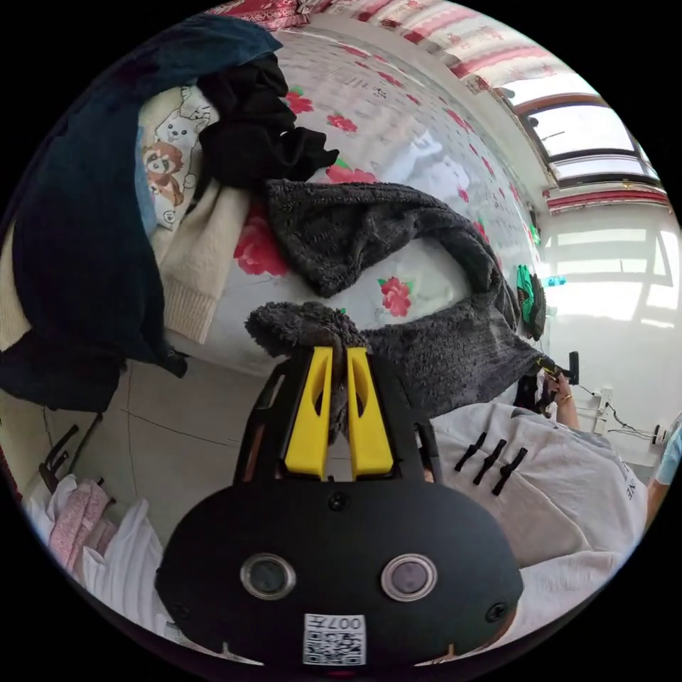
How much farther pixel [490, 217] is than pixel [387, 243] from the camera: 33.8 cm.
Between pixel [193, 499] and pixel [239, 253], the lens is nearest to pixel [239, 253].
From the look of it, pixel [180, 425] is 83.5 cm from the camera.
Between pixel [454, 320] and pixel [484, 231], the one that comes first in depth is pixel [454, 320].
